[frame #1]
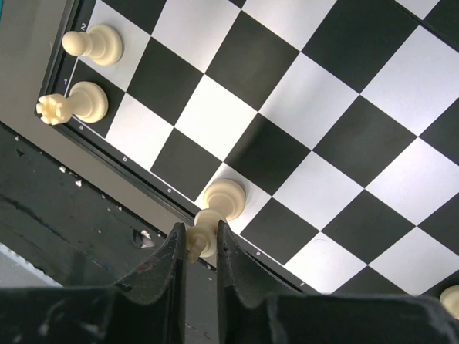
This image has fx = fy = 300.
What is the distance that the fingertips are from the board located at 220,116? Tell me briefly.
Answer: Approximately 63 millimeters.
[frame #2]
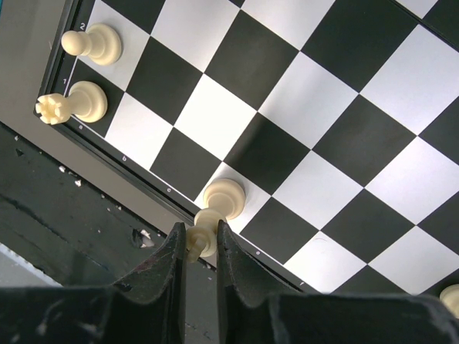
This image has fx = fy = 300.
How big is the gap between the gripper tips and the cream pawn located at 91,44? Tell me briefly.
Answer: 109 millimeters.
